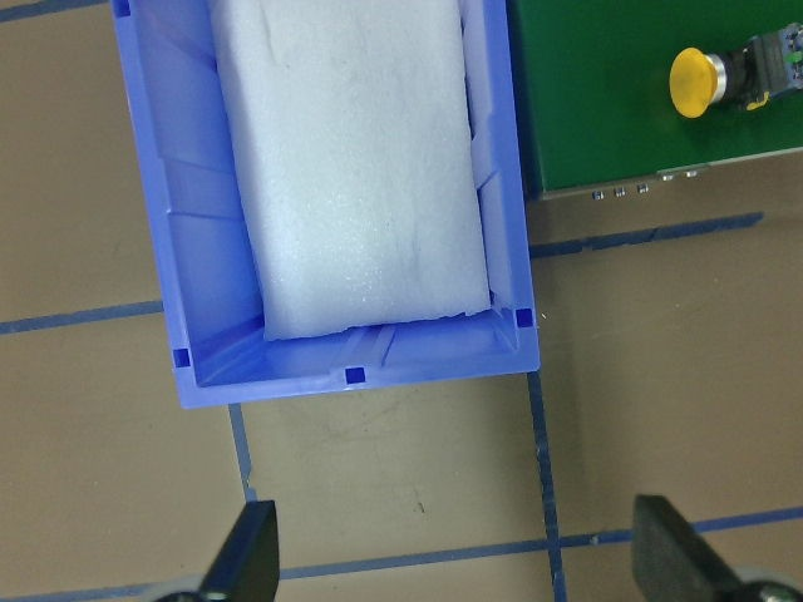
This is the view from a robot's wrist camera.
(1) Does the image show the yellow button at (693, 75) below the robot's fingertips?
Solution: No.
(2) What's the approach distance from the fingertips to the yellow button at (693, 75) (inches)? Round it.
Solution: 8 inches.
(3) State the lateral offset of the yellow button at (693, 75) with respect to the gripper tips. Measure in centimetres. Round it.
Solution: 16 centimetres right.
